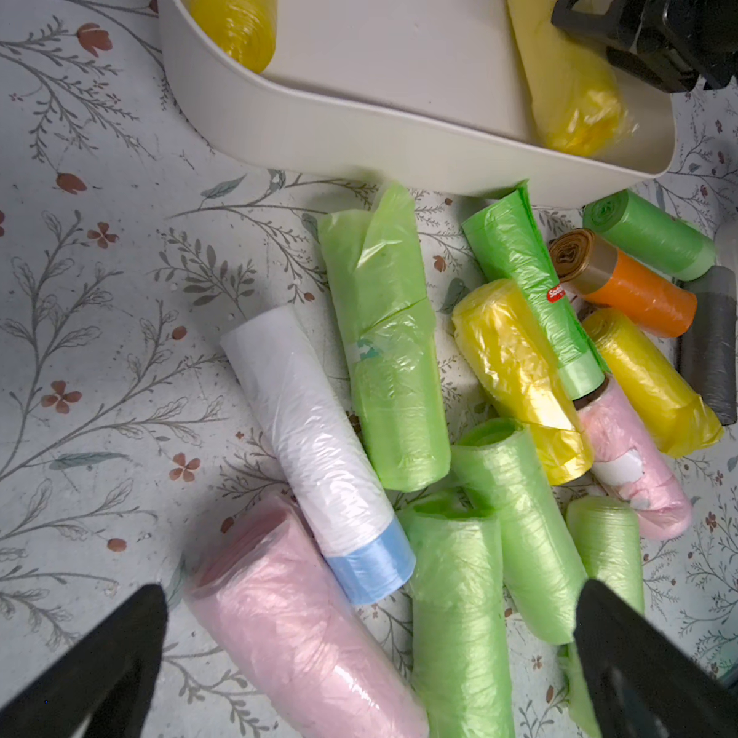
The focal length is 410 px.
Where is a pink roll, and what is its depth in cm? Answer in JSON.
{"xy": [267, 601], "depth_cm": 18.0}
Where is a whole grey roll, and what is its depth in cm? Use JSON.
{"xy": [706, 349], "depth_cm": 39.5}
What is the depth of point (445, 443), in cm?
23.2
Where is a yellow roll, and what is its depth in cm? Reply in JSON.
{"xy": [501, 339], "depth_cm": 26.1}
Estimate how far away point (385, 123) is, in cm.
20.1
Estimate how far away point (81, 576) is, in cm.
18.6
